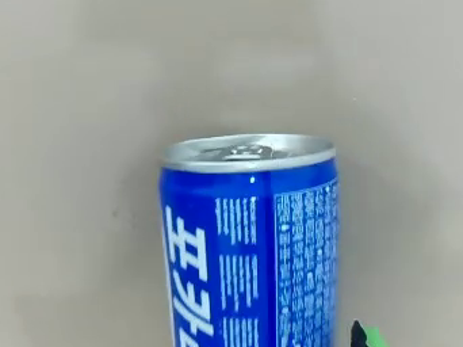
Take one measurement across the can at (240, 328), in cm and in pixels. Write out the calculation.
Actual size ~ 4.7 cm
Edges: (171, 334), (333, 320)
Size in the image = sqrt((333 - 171)**2 + (334 - 320)**2) = 163 px
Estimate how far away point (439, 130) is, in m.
0.152
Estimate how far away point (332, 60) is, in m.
0.150
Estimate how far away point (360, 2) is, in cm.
14.3
